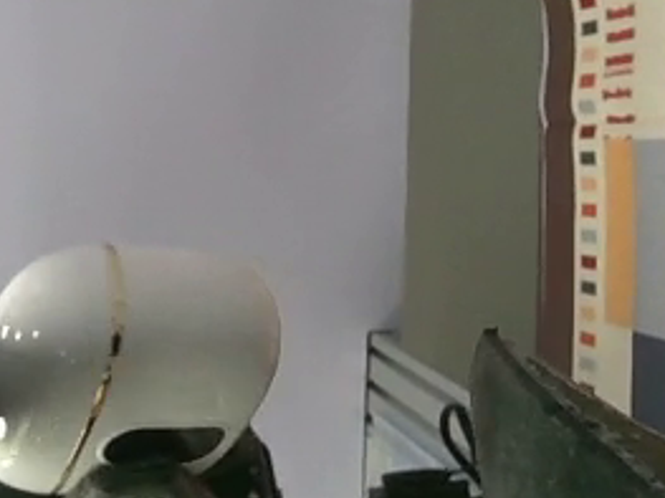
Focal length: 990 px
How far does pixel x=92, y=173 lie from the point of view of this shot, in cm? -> 74.0
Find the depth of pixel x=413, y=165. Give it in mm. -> 758
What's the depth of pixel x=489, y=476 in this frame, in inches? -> 5.6
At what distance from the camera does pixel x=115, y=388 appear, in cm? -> 13.8
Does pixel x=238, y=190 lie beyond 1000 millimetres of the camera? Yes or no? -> No
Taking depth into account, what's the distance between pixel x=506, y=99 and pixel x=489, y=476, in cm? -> 51.0
